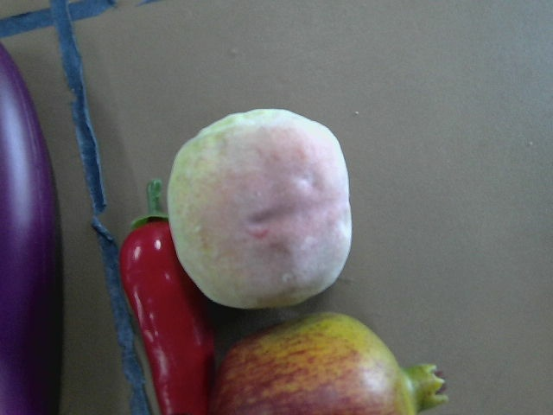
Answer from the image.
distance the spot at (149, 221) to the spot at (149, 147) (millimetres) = 44
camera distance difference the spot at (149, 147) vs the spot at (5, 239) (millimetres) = 39
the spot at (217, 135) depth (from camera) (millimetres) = 138
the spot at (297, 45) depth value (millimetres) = 205
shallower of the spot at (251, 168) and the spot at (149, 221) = spot at (251, 168)
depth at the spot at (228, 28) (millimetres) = 206
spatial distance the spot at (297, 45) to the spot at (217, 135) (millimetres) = 94
